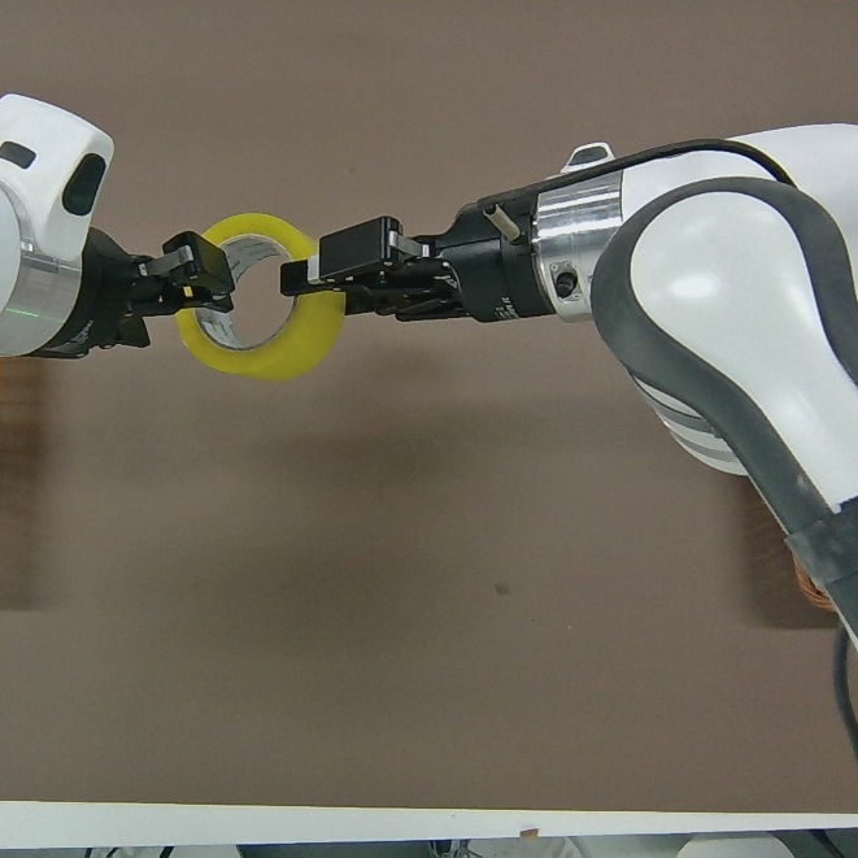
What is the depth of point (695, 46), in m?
0.884
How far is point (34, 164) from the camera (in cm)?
42.9
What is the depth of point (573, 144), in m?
0.877
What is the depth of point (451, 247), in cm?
52.4
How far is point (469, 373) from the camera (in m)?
0.853
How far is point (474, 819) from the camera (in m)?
0.817
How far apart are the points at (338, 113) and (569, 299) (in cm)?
45.8
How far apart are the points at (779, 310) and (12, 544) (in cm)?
72.0
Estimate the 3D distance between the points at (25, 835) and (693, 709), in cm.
62.8
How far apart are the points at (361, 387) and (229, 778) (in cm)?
38.2
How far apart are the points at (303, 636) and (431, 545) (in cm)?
14.8
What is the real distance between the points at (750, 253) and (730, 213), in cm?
2.0
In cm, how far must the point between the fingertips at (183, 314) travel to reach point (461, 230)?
21.6
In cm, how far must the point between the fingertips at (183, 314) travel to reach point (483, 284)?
22.5
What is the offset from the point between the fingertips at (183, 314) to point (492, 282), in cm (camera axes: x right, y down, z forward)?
20.0, -0.9, -11.5
